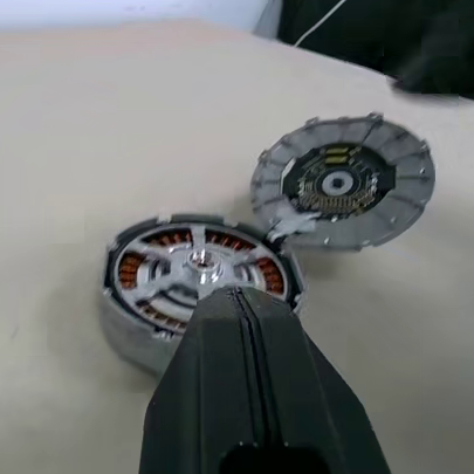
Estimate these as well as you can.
Prompt: Can you estimate how wide the round silver-grey metal motor assembly at pixel [345, 183] actually is?
A) 8 inches
B) 4 inches
C) 5 inches
D) 2 inches
Response: B) 4 inches

Prompt: Please report the distance between the lens and the round silver-grey metal motor assembly at pixel [345, 183].
A) 6 inches
B) 14 inches
C) 22 inches
D) 9 inches
Response: D) 9 inches

